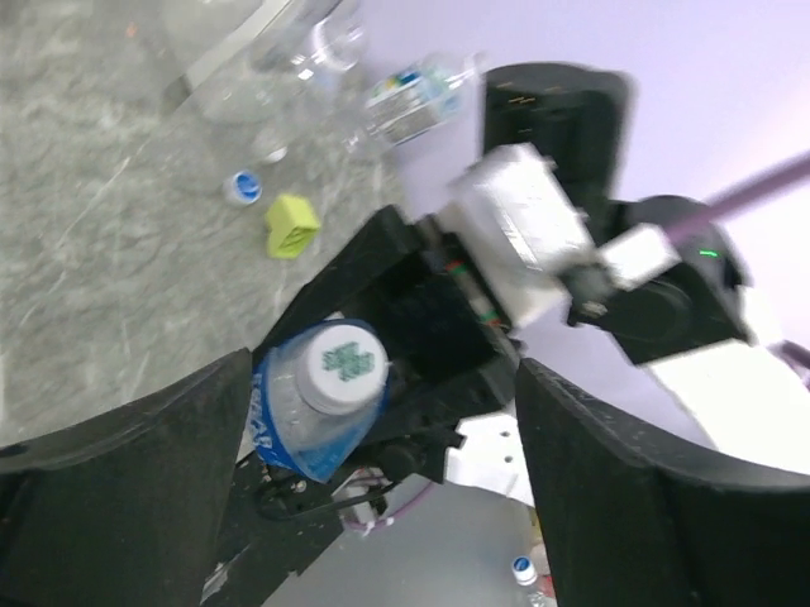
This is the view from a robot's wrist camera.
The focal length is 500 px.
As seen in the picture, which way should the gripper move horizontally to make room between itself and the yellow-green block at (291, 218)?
Right
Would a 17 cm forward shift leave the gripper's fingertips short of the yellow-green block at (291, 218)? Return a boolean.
True
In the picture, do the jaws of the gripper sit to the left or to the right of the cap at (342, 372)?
Right
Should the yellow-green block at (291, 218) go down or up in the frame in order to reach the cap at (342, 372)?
Down
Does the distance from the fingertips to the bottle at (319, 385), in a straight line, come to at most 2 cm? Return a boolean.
False
